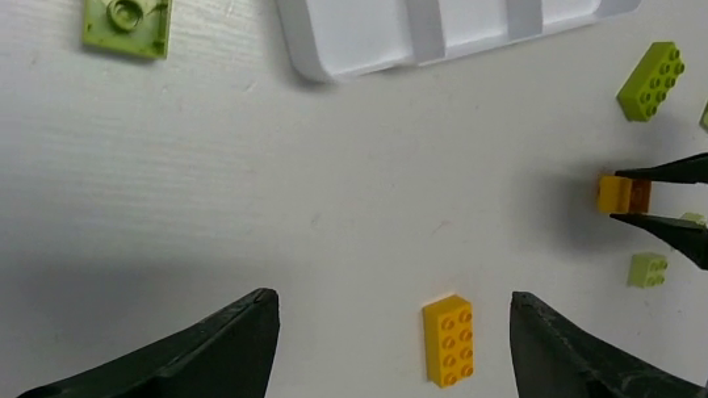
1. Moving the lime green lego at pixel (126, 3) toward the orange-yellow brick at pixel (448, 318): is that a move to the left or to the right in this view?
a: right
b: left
a
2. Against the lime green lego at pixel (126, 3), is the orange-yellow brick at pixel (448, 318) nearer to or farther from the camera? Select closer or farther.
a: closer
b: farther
b
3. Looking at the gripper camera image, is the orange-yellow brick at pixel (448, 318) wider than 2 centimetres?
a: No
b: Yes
b
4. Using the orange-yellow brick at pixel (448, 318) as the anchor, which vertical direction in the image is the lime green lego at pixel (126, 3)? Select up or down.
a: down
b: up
b
